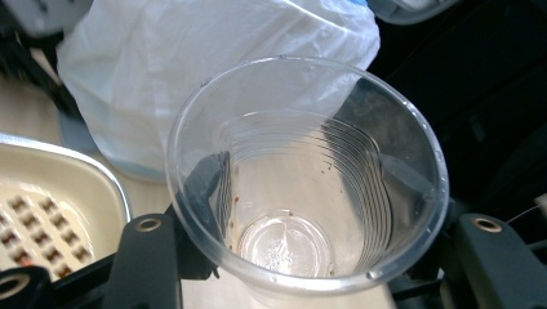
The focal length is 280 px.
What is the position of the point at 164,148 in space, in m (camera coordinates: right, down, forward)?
(-0.088, -0.005, 0.227)

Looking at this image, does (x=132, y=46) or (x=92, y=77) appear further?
(x=92, y=77)

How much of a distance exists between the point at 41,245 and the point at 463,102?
1.579m

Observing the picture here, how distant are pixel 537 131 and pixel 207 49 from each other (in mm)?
1609

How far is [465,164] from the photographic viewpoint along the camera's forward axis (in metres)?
1.500

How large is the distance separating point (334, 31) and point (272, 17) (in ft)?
0.161

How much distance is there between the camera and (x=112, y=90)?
202mm

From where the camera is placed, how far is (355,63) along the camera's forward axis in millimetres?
220

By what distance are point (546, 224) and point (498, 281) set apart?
1.841m

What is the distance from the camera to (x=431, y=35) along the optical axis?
4.574 ft

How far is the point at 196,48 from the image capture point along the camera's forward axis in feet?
0.536

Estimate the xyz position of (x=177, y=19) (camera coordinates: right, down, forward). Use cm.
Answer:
(-5.2, -7.4, 15.2)

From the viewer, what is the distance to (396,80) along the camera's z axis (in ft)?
5.047

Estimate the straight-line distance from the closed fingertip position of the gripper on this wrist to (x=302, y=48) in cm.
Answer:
10.2

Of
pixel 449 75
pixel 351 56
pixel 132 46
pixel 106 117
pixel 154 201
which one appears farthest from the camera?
pixel 449 75

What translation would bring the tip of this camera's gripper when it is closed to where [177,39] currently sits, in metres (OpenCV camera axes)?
(-0.064, -0.073, 0.047)

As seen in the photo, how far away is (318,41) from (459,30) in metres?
1.475

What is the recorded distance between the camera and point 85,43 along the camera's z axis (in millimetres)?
192

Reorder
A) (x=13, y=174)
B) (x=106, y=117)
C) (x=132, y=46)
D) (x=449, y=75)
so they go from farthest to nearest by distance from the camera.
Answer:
(x=449, y=75), (x=106, y=117), (x=132, y=46), (x=13, y=174)

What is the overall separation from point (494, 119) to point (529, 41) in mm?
330

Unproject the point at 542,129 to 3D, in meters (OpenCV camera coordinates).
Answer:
(1.177, -0.109, 1.218)

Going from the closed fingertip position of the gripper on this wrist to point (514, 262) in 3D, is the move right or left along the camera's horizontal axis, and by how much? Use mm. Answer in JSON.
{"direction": "right", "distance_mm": 39}

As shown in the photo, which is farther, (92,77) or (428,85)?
(428,85)

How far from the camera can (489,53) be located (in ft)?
3.995

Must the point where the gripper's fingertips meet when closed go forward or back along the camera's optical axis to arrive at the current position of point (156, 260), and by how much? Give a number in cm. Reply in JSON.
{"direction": "back", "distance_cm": 5.7}

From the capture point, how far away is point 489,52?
3.993ft

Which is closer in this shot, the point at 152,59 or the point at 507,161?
the point at 152,59
